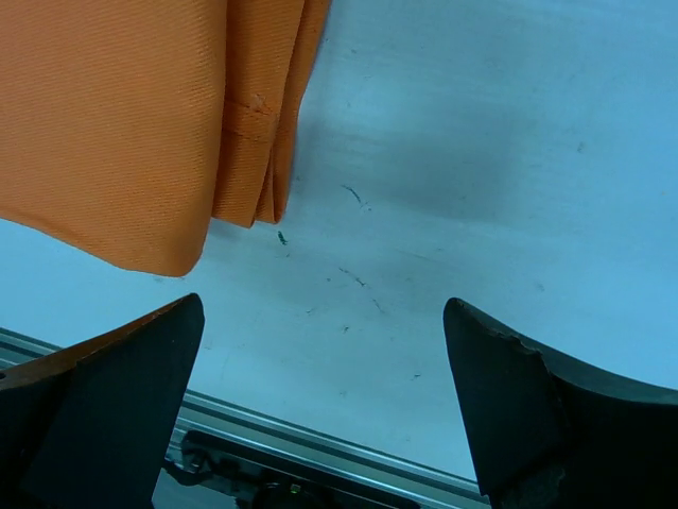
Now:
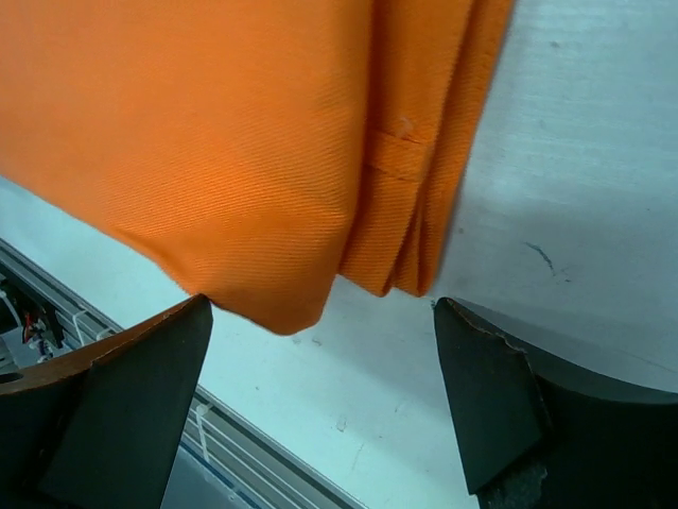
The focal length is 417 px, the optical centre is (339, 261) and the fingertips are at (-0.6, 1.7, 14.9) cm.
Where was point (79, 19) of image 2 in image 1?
out of view
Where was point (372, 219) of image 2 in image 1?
[235, 172]
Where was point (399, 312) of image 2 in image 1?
[259, 239]
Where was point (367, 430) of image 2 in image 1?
[231, 343]
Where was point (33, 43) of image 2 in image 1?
out of view
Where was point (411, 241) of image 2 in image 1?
[267, 186]
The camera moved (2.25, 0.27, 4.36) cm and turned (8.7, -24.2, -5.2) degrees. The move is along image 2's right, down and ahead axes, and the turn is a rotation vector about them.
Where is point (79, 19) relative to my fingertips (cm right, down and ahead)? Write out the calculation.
Same point in image 1: out of view, so can't triangulate
Depth ≈ 17.2 cm
Right of the camera ≈ -10.9 cm
Down from the camera ≈ -10.1 cm
Offset = (right, down, depth) - fingertips = (-10.9, -10.1, 17.2) - (-0.6, 1.7, 14.9) = (-10.3, -11.8, 2.3) cm
Would closing now pinch that exact spot? no
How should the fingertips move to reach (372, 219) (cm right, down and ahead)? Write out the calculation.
Same point in image 1: (235, 172)
Lens distortion: small
Without the rotation = (235, 172) rotated by (-8.7, 24.2, 5.2) degrees = (420, 237)
Shift in x = 420 - 372 = 48 px
Pixels from centre = 420 - 339 = 81 px
Depth = (focal length * move right - pixels from centre * move ahead) / shift = (417 * 2.25 - 81 * 4.36) / 48 = (938.25 - 353.16) / 48 = 585.09 / 48 = 12.2 cm
Right of the camera = (x - centre x) * depth / focal length = (372 - 339) * 12.2 / 417 = 1.0 cm
Down from the camera = (y - centre y) * depth / focal length = (219 - 261) * 12.2 / 417 = -1.2 cm
Offset = (right, down, depth) - fingertips = (1.0, -1.2, 12.2) - (-0.6, 1.7, 14.9) = (1.6, -2.9, -2.7) cm
Would closing now pinch that exact spot? no
